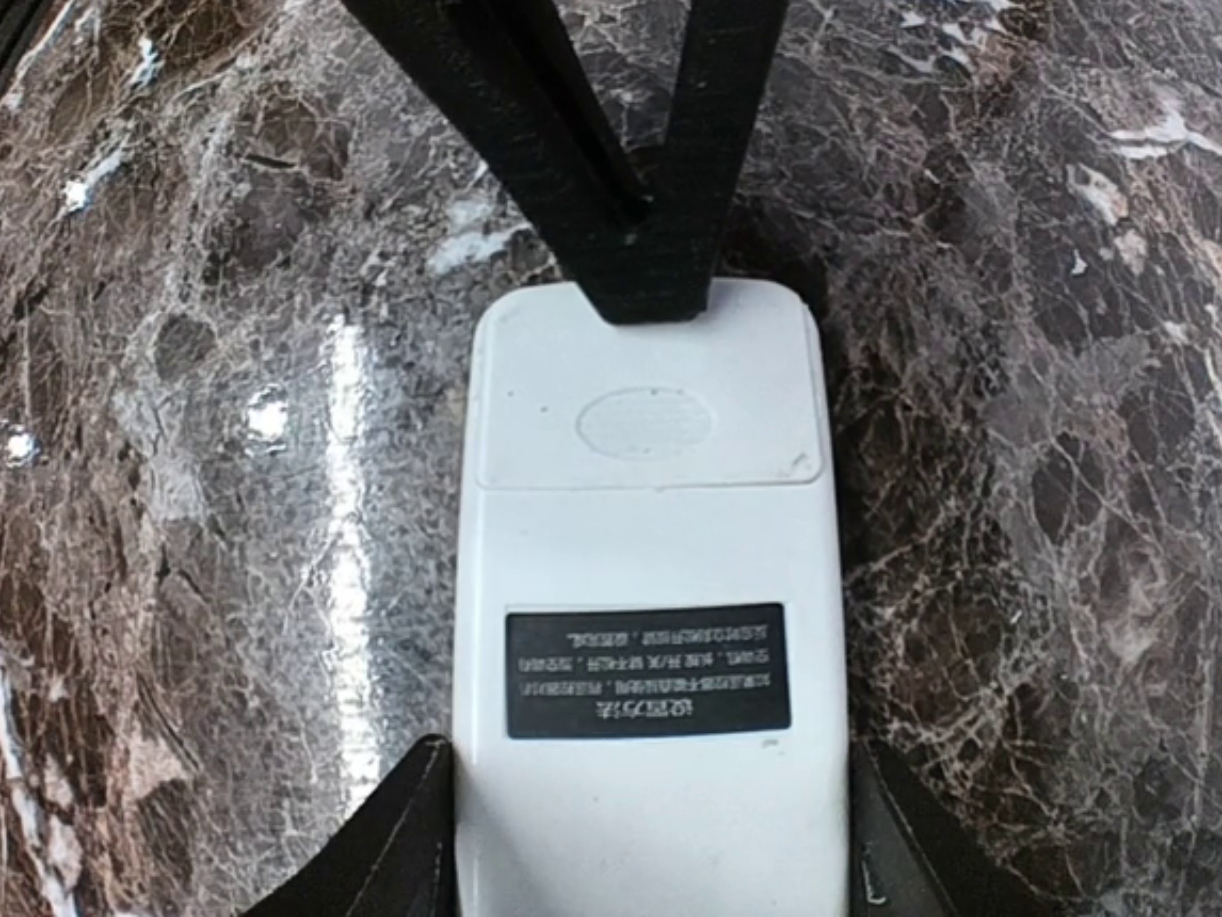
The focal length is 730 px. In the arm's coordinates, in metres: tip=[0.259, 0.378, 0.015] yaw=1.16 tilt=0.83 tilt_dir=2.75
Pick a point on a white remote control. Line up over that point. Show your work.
White remote control: pixel (653, 734)
Where the gripper would land: (656, 777)
Error right in the image ≈ 0.000 m
Error up in the image ≈ 0.007 m
Image right, in the arm's axes = (cos(yaw), sin(yaw)) = (cos(1.16), sin(1.16)) = (0.399, 0.917)
Image up, in the arm's axes = (-sin(yaw), cos(yaw)) = (-0.917, 0.399)
Move = error right × image right + error up × image up = 0.000 × (0.399, 0.917) + 0.007 × (-0.917, 0.399) = (-0.006, 0.003) m
Target = tip + move = (0.259, 0.378) + (-0.006, 0.003) = (0.253, 0.381) m
Length of the move = √((-0.006)² + 0.003²) = 0.007 m
Lined up before the move (within 0.02 m)? 0.007 < 0.02, so yes
